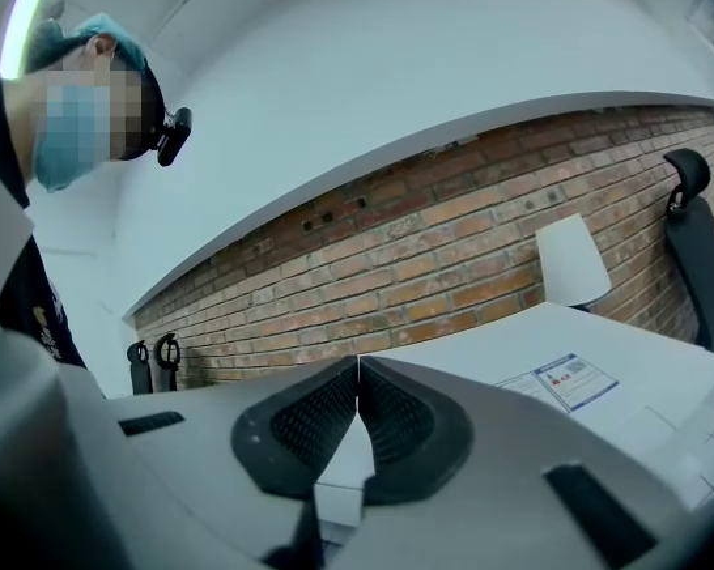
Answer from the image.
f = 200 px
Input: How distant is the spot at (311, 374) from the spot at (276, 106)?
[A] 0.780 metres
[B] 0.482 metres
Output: A
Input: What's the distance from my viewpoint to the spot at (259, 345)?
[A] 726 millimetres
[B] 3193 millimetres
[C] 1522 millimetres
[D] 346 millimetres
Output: A
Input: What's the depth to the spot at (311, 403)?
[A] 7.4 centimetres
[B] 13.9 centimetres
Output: A
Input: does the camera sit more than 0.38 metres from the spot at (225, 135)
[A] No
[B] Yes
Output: B
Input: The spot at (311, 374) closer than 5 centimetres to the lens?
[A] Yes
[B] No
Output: B
